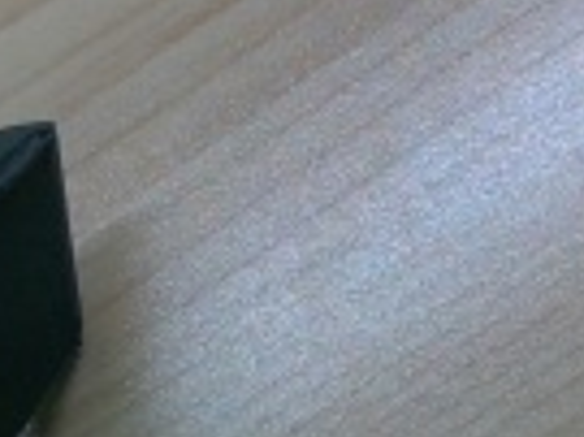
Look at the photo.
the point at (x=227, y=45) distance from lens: 11.4 cm
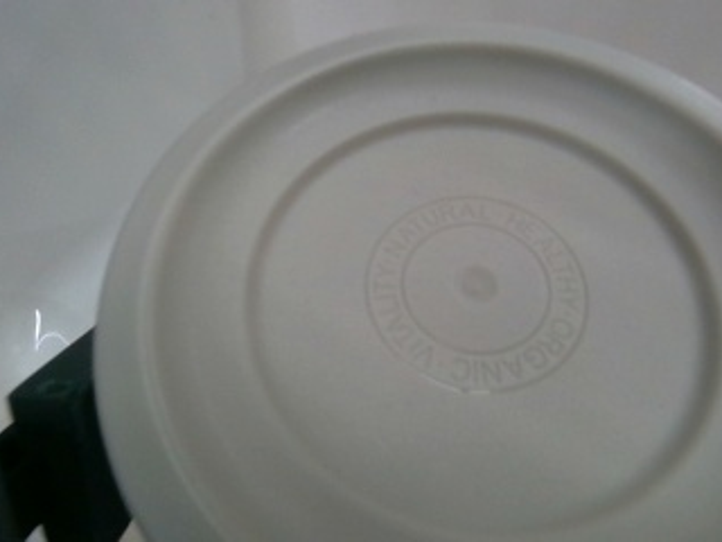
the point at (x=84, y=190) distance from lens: 14.8 cm
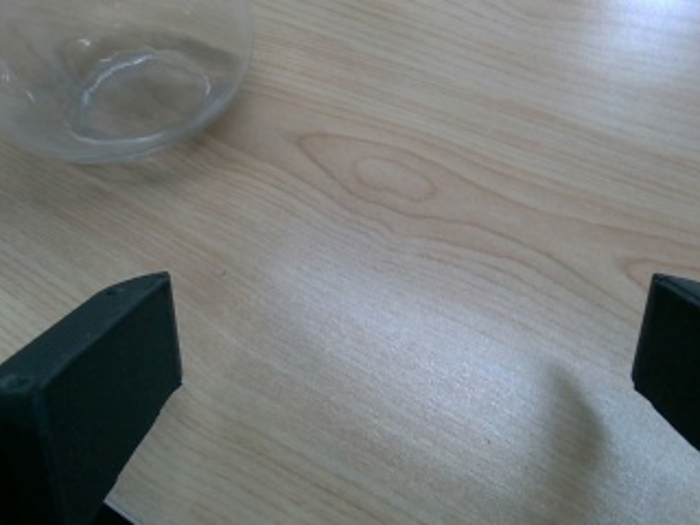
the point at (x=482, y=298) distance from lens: 11.9 cm
